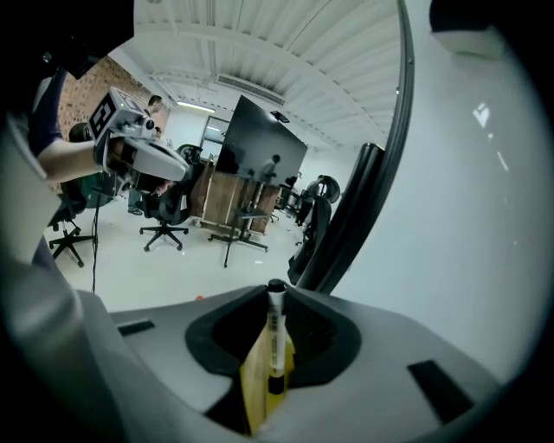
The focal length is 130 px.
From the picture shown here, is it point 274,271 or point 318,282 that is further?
point 274,271

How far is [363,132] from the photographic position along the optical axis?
97.88 inches

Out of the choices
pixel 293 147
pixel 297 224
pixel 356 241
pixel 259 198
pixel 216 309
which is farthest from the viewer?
pixel 297 224

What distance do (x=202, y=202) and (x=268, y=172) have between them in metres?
1.140

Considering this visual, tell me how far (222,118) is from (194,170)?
3.222m

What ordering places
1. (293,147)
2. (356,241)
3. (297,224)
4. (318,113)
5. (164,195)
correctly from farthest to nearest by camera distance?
(297,224)
(318,113)
(293,147)
(164,195)
(356,241)

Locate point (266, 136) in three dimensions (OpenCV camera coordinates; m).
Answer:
(-0.103, -0.887, 1.247)

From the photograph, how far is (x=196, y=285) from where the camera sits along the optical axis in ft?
3.600

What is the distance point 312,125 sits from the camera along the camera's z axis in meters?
3.261

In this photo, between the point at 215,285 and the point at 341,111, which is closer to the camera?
the point at 215,285

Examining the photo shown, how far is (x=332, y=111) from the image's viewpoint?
2.245m

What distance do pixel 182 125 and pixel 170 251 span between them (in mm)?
3986

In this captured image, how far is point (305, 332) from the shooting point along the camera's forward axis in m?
0.069

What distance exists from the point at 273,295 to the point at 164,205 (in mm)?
1482

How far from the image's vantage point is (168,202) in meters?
1.097

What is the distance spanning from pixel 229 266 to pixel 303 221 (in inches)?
108.04

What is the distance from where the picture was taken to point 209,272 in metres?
1.294

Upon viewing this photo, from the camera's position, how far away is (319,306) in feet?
0.220

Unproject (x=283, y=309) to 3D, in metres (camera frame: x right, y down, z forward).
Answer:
(0.006, 0.073, 0.093)

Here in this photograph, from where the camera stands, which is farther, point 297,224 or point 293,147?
point 297,224

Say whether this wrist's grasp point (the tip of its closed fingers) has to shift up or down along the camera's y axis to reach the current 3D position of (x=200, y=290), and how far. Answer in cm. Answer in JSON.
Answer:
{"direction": "down", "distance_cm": 63.1}

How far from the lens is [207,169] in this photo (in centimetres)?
169.1

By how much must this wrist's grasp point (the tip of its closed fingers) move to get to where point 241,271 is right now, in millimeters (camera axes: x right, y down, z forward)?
(-408, 578, 1402)

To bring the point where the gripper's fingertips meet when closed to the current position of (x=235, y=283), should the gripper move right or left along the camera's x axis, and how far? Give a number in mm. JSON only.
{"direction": "left", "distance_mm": 440}

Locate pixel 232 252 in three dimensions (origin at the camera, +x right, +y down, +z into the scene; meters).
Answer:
(-0.614, 0.460, 1.763)

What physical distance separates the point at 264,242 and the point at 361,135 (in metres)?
3.548

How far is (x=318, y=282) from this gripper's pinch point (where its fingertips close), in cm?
4.5
